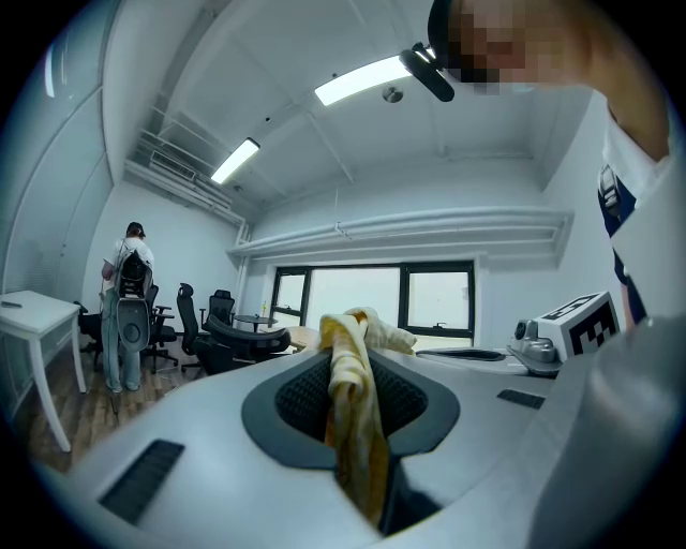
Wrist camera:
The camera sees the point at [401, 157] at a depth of 88.4 inches.
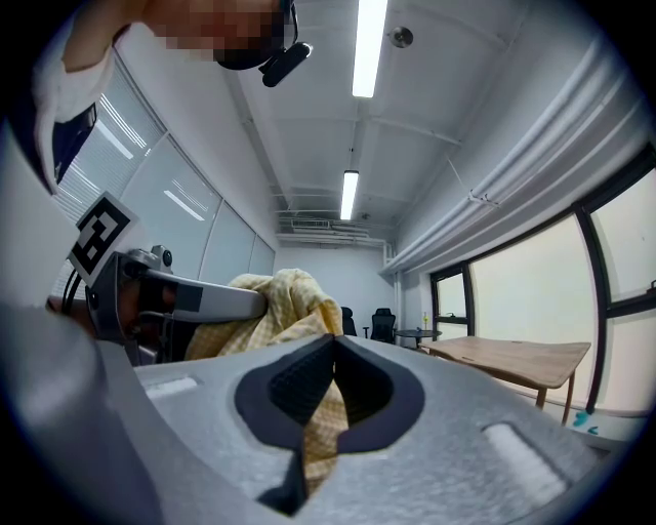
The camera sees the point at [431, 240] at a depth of 79.1 inches.
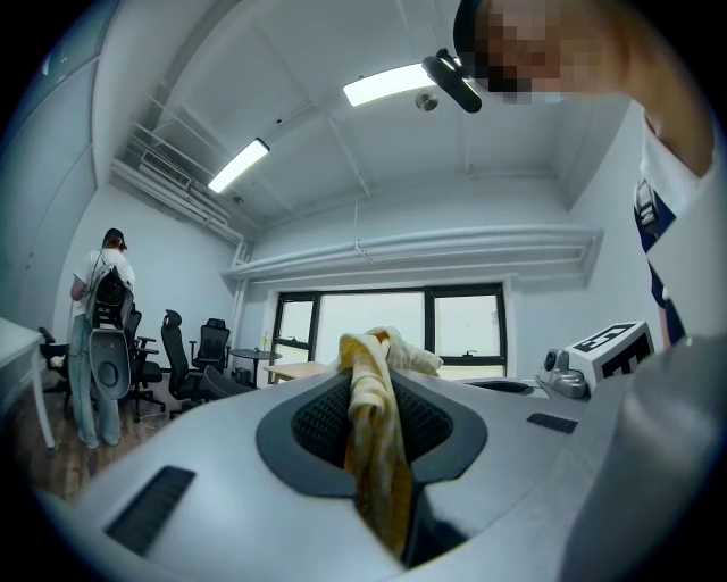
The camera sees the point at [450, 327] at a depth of 83.7 inches.
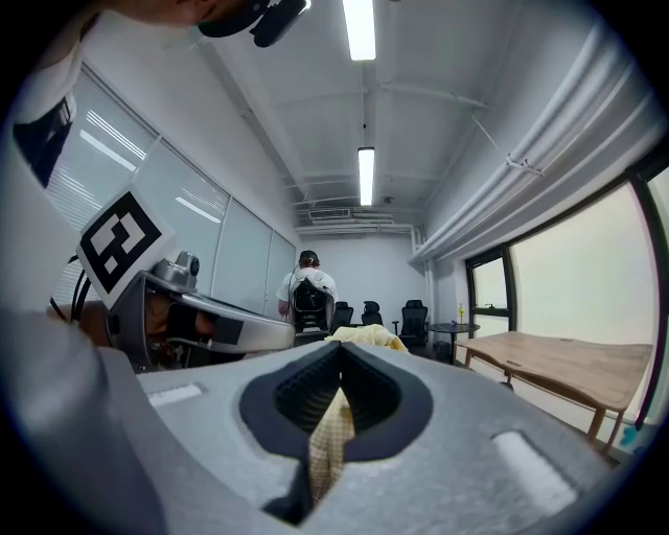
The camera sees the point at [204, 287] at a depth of 61.6 inches.
